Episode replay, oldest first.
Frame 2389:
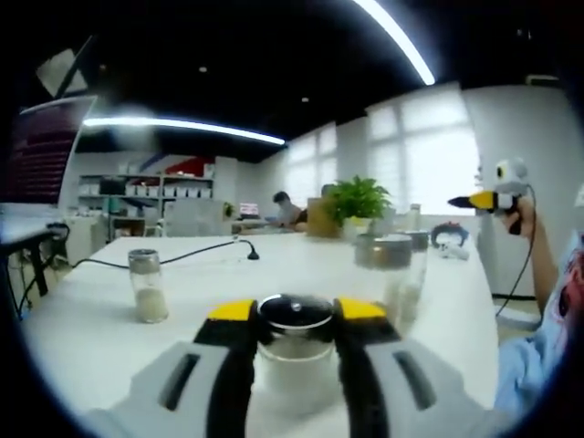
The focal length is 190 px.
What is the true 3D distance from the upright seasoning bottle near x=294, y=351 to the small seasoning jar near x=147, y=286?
0.20 m
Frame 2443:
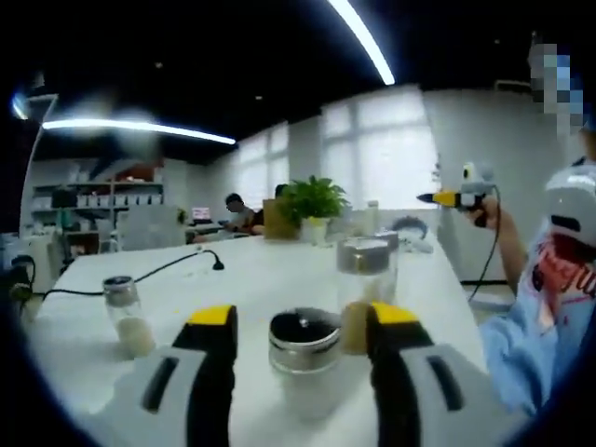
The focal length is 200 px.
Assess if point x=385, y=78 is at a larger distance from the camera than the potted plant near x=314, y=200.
yes
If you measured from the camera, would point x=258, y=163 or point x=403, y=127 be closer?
point x=403, y=127
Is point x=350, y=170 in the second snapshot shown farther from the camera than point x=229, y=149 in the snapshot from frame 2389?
no
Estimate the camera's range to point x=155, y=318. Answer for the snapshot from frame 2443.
0.21 m
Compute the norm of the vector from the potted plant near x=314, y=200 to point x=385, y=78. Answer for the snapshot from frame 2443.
1.94 m
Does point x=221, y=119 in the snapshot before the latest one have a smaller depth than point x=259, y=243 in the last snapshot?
no
